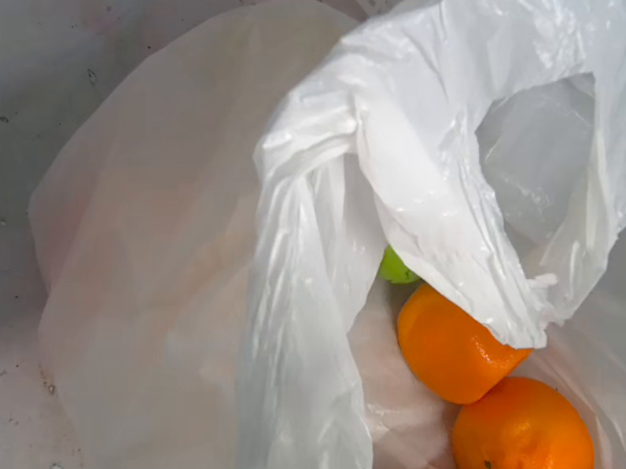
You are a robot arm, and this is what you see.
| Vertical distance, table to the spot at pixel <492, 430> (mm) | 47 |
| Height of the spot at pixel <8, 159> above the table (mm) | 0 |
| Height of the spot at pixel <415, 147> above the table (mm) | 183 |
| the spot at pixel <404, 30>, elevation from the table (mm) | 195 |
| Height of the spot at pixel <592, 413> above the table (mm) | 76 |
